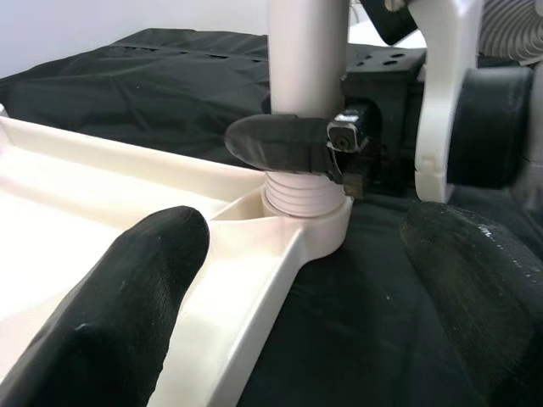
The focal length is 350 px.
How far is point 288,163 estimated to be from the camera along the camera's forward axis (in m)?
0.16

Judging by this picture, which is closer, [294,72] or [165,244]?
[165,244]

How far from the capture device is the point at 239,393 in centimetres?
14.1

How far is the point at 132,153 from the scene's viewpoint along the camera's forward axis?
0.793 feet

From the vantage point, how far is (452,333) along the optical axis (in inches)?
2.96

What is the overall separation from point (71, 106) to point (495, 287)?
378mm

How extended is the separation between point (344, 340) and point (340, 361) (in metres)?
0.01

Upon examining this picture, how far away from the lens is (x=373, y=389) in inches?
5.62

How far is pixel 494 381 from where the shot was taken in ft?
0.20

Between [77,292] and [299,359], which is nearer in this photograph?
[77,292]

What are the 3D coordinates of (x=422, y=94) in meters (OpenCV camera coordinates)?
(0.052, -0.038, 0.123)

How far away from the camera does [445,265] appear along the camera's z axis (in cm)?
7.7

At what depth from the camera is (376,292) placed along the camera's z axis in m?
0.18

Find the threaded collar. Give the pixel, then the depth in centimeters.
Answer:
(301,197), 17.9 centimeters

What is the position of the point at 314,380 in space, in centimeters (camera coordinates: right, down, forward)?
(1.7, 7.7, 14.7)

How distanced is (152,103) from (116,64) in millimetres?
125

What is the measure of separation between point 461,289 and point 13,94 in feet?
1.43

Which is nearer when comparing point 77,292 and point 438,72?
point 77,292
